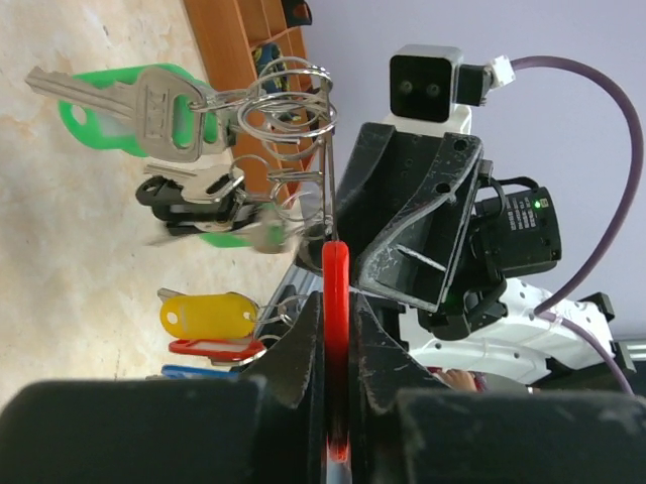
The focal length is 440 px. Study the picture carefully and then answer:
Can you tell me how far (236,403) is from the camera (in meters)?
0.033

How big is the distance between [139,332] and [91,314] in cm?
4.6

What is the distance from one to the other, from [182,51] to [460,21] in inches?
16.85

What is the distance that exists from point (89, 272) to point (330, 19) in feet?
1.800

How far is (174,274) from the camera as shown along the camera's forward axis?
35.3 cm

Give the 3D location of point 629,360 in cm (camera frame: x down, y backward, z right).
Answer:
(12.6, -44.9, 32.7)

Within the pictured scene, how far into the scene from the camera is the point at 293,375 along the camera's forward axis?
77 mm

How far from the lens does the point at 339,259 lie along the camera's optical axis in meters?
0.104

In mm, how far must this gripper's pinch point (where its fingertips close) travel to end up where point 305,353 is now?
61

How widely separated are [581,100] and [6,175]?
71.2cm

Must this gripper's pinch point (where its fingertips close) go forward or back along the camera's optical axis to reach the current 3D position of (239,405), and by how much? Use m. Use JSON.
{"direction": "back", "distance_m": 0.116}

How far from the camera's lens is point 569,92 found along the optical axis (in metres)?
0.637

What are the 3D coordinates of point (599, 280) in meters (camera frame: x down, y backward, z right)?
(0.068, -0.748, 0.488)

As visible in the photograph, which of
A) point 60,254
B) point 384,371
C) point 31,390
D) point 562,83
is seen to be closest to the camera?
point 31,390

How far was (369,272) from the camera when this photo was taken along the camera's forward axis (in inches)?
7.41

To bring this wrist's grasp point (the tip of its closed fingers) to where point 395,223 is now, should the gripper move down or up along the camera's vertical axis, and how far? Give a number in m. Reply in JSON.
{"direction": "up", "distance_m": 0.028}

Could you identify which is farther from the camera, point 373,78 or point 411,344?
point 373,78

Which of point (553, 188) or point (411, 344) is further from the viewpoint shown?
point (553, 188)

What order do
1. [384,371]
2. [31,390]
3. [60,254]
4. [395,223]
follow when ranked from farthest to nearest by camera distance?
1. [60,254]
2. [395,223]
3. [384,371]
4. [31,390]

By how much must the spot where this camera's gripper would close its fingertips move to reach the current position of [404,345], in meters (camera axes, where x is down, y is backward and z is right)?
(0.096, -0.335, 0.086)

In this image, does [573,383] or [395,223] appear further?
[573,383]

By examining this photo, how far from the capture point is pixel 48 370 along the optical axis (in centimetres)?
23.1

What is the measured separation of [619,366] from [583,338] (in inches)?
2.38

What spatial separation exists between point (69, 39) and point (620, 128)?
28.23 inches

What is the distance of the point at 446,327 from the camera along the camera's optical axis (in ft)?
1.194

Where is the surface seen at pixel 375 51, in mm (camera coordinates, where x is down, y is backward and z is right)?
(-291, -663, 81)

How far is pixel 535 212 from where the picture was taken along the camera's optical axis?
0.992ft
